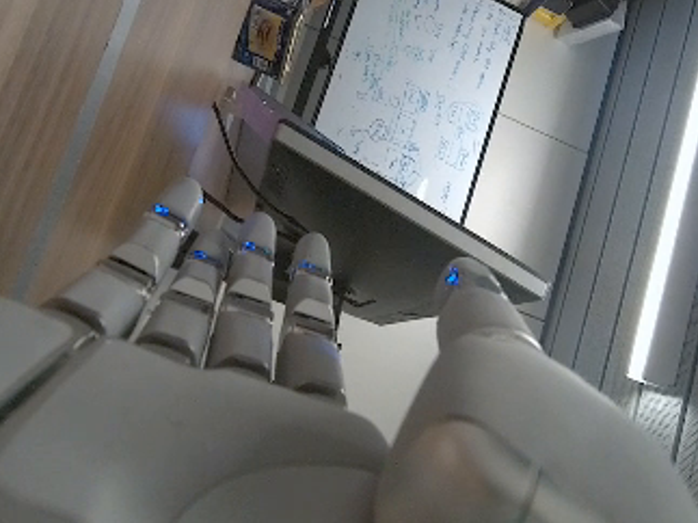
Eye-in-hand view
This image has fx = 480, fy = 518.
Quick one: depth of pixel x=398, y=68, in m? No need to be exact. 2.1
At what distance from the camera does pixel x=275, y=52 appear, in m? No need to be exact. 0.7
From where the camera sits, does pixel x=441, y=91 lie nearer than pixel x=42, y=277? True or false? false
What's the depth of pixel x=470, y=109 in this frame, in m? No need to be exact. 2.2
What's the z-distance of pixel x=379, y=141 from the camera, in m? No need to be exact. 2.1
